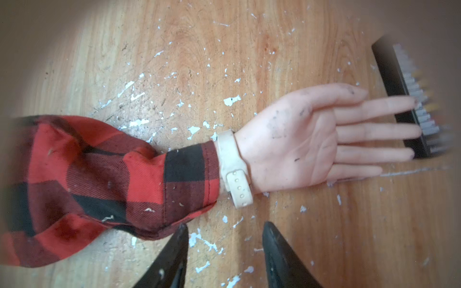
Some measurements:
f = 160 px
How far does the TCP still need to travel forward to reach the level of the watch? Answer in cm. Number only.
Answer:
4.3
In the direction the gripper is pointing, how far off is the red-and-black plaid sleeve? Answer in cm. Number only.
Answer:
2.5
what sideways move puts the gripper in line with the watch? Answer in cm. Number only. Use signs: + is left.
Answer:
-0.5
